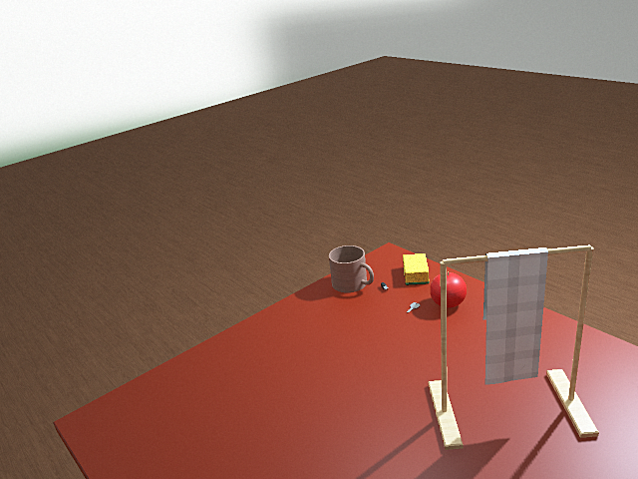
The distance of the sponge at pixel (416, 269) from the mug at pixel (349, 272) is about 16 centimeters.
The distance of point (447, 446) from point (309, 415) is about 26 centimeters.
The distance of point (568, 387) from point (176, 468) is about 71 centimeters.
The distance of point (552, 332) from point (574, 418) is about 26 centimeters.
